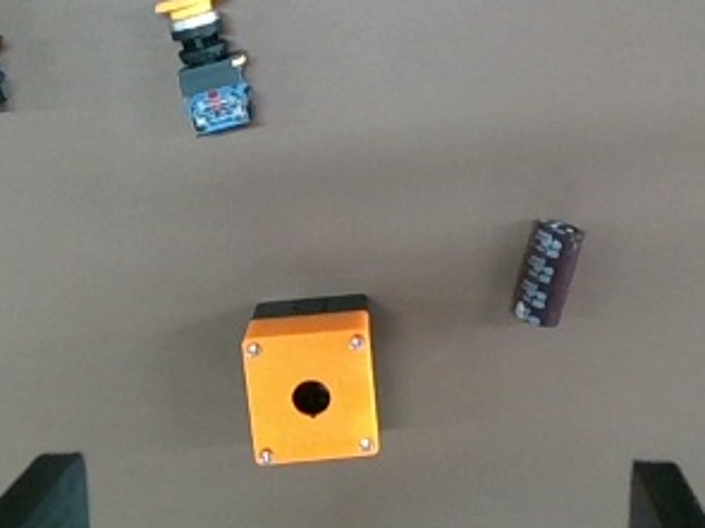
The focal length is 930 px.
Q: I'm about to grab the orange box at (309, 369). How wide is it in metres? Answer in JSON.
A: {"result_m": 0.070}
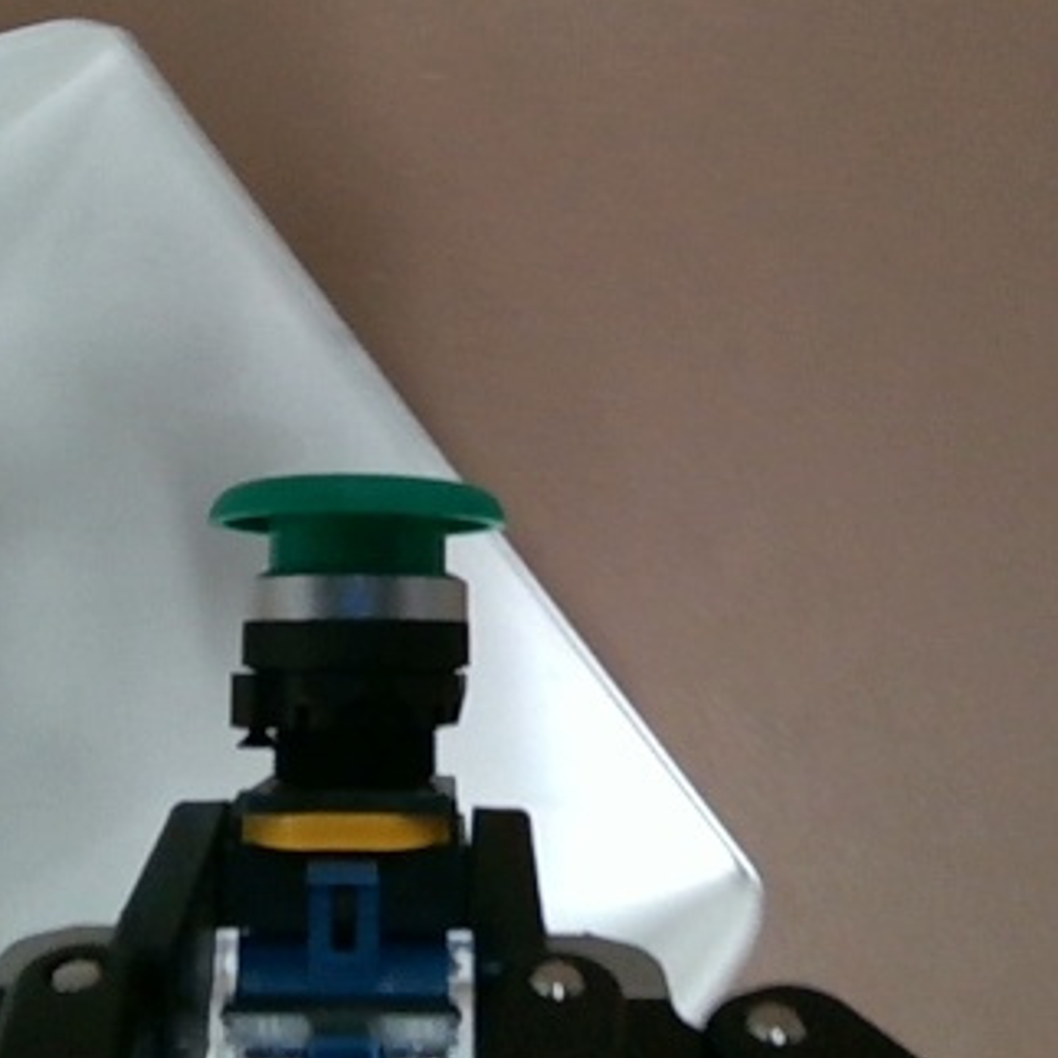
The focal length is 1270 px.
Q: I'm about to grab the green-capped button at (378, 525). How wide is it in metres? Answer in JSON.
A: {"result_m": 0.012}
